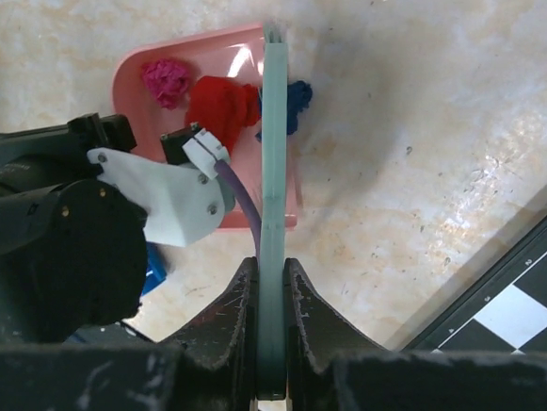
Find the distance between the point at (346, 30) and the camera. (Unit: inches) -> 10.0
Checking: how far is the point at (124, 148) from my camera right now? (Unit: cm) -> 25.1
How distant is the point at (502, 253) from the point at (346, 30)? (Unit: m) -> 0.178
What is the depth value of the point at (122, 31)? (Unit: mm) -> 314
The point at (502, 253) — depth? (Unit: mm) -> 267
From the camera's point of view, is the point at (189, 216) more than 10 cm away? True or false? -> True
